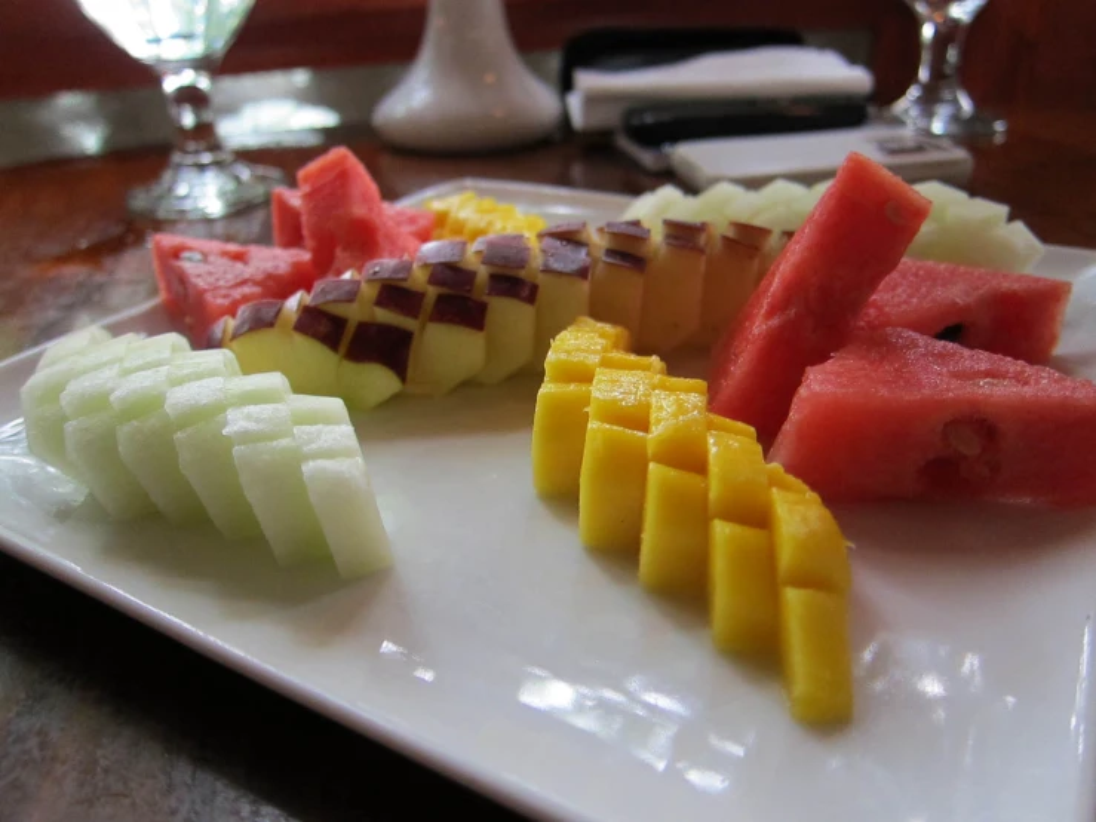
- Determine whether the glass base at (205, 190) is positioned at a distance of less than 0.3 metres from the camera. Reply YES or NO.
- NO
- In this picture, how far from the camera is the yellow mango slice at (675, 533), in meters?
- 0.257 metres
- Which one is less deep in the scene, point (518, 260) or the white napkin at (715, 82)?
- point (518, 260)
